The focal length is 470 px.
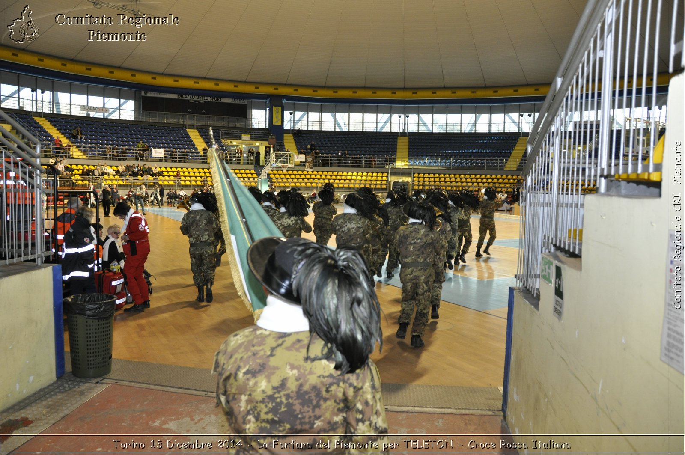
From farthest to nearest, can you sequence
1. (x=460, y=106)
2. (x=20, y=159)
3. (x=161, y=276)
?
(x=460, y=106) → (x=161, y=276) → (x=20, y=159)

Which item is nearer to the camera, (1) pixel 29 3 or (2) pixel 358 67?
(1) pixel 29 3

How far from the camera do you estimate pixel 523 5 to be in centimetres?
2184

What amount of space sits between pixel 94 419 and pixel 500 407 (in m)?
2.97

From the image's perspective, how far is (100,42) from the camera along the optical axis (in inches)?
1024

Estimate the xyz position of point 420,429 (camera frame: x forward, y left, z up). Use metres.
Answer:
(3.24, -0.54, -1.39)

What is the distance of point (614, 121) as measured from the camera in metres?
2.03

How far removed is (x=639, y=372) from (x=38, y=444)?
338cm

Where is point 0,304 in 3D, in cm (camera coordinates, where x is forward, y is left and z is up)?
(340, 247, -55)

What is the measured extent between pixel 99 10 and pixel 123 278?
21.7 metres

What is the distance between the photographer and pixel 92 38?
25.0 meters

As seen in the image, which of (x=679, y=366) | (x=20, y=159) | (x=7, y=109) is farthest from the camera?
(x=7, y=109)

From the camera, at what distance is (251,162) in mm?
29531

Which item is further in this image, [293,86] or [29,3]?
[293,86]

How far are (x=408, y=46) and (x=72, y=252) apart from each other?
84.1ft

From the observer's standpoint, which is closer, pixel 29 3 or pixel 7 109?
pixel 29 3

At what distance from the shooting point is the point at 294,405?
1434 mm

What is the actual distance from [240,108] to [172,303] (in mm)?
29821

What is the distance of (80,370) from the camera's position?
404 cm

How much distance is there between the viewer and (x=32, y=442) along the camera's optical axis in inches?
119

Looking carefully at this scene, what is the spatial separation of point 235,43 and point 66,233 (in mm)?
24936

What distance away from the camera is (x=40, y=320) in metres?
3.85

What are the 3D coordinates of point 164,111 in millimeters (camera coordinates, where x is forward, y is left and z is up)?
(32375, 12235, 8009)
